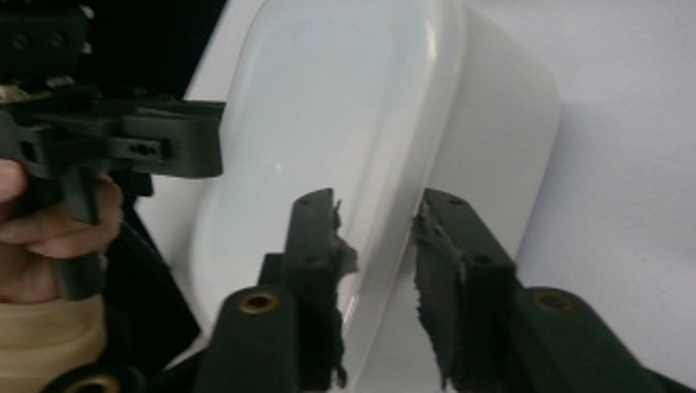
The spot at pixel column 156, row 129 sits 0.181 m from the camera.
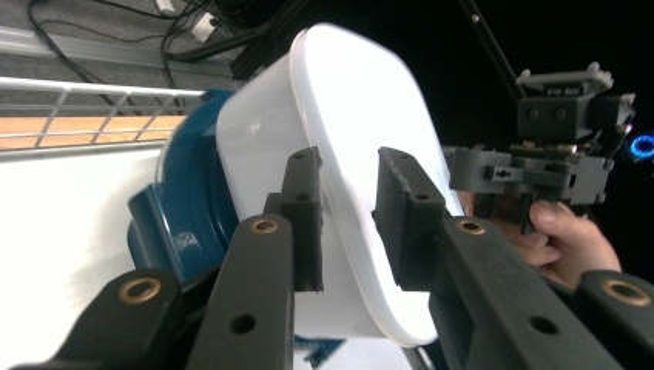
The spot at pixel column 184, row 42 sits 1.774 m from the camera.
